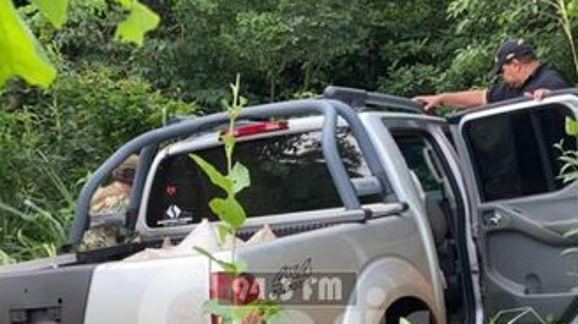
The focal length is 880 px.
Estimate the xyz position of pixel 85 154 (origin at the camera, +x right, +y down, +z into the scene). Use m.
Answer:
(-1.72, -0.07, 7.39)

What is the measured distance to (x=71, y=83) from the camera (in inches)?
311

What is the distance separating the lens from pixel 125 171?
5980 millimetres

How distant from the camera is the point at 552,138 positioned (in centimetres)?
494

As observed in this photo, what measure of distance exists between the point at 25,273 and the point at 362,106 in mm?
1810

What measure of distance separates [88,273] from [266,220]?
1.35 metres

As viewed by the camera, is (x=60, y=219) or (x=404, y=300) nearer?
(x=404, y=300)

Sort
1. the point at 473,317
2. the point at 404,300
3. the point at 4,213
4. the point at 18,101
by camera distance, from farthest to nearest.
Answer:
the point at 18,101 → the point at 4,213 → the point at 473,317 → the point at 404,300

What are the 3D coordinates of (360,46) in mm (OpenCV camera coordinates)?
(883, -1425, 10931)

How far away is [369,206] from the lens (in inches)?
153

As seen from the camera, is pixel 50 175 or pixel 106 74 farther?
pixel 106 74

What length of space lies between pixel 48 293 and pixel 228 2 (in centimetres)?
732

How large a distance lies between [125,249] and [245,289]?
4.86 ft

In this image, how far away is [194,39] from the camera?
1024cm

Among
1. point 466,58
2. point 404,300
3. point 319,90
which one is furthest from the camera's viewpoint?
point 319,90

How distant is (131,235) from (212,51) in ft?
19.0

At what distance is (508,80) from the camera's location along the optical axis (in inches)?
226

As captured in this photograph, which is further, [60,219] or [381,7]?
[381,7]

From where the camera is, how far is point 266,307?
2.15 meters

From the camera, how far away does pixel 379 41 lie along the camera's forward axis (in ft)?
38.0

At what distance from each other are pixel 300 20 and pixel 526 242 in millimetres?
5556

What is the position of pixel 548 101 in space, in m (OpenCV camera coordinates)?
(1.39, -0.32, 4.73)

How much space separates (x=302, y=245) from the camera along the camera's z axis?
3.12m
